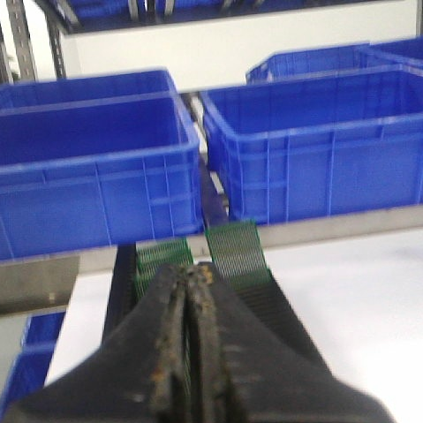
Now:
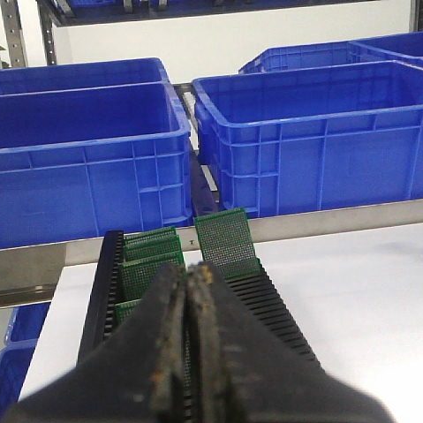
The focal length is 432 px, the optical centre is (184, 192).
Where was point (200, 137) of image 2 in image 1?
[209, 145]
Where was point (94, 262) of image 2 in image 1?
[109, 273]
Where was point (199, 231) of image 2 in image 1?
[209, 242]
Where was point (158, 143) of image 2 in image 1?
[168, 157]
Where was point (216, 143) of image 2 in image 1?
[225, 153]
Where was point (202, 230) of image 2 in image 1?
[213, 241]
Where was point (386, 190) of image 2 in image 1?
[395, 196]
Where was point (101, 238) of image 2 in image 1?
[114, 250]
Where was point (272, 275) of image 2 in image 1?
[283, 284]
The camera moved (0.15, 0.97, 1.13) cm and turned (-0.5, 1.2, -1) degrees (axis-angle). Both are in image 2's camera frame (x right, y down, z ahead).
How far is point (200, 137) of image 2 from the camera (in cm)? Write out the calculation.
Same point in image 1: (209, 145)
Lens distortion: small
Corrected for the turn = (209, 145) rotated by (0.5, -1.2, 1) degrees = (201, 142)
Shift in y = 142 - 137 = 5 px, too small to triangulate
Estimated depth ~ 81.2 cm
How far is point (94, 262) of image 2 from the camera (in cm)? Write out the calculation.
Same point in image 1: (109, 273)
Lens distortion: small
Corrected for the turn = (109, 273) rotated by (0.5, -1.2, 1) degrees = (98, 268)
Shift in y = 268 - 262 = 6 px, too small to triangulate
Estimated depth ~ 63.0 cm
